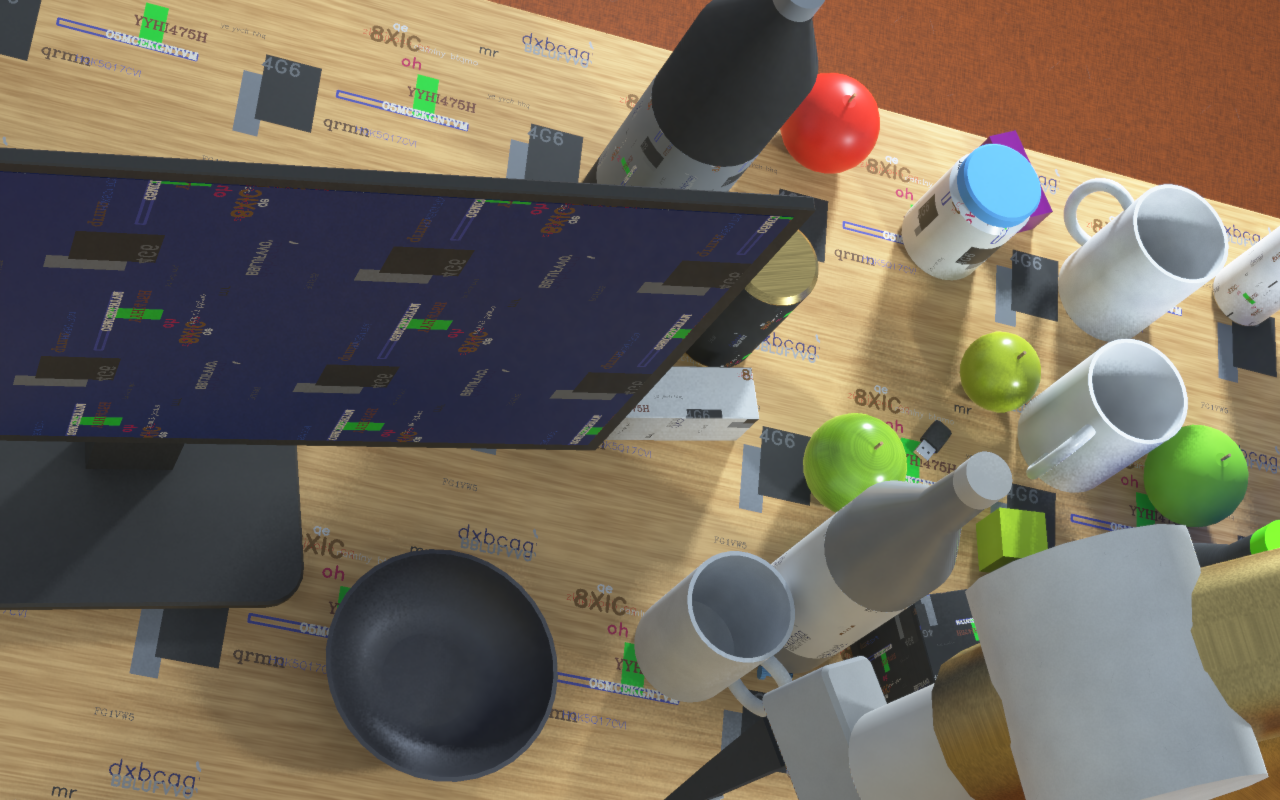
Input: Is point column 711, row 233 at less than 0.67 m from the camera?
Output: Nope
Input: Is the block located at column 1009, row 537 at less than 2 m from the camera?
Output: Yep
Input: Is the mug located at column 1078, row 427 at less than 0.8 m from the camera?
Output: Nope
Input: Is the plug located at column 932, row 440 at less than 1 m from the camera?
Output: Nope
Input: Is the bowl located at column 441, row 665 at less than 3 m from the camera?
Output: Yep
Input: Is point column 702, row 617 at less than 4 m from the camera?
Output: Yep
